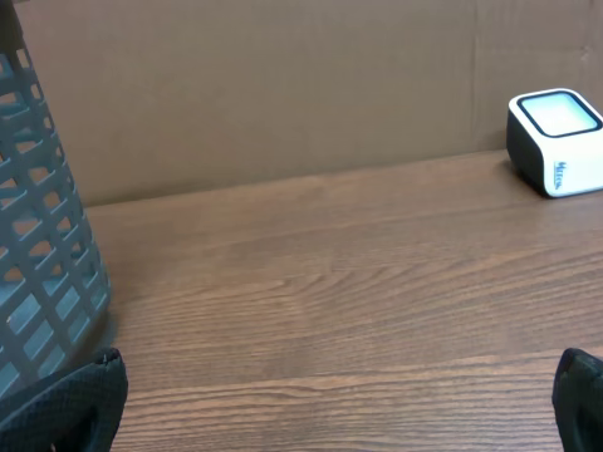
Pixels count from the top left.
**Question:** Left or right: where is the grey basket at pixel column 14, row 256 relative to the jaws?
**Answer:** left

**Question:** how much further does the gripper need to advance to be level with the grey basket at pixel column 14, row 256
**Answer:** 15 cm

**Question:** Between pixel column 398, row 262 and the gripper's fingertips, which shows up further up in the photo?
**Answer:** pixel column 398, row 262

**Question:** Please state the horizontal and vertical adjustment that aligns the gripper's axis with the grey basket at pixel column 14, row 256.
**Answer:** 20 cm left, then 5 cm down

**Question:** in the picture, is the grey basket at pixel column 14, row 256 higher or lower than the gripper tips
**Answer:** higher

